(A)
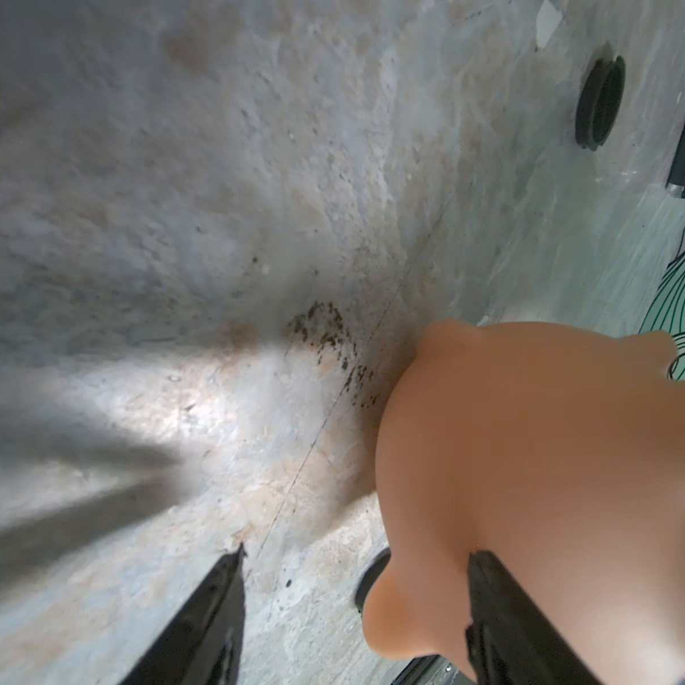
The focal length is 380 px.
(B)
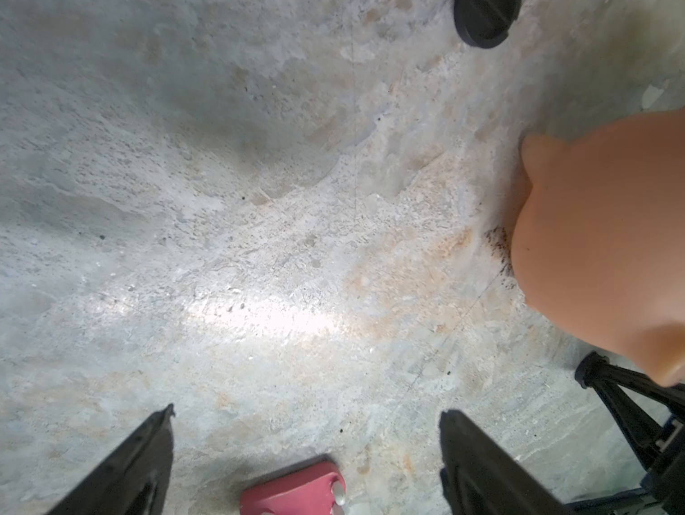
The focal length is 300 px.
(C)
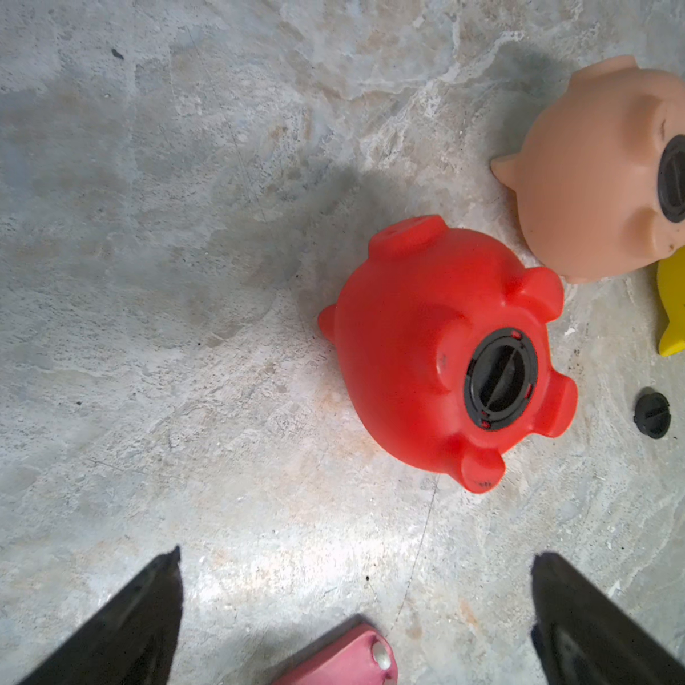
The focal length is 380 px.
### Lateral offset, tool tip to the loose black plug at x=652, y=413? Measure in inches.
right by 10.2

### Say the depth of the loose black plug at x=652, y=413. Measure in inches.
13.1

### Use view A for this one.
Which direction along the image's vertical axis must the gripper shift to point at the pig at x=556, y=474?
up

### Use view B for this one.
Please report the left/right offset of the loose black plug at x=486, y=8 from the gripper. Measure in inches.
right by 3.5

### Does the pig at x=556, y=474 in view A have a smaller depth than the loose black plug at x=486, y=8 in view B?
Yes

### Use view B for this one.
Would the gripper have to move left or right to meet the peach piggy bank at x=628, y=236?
right

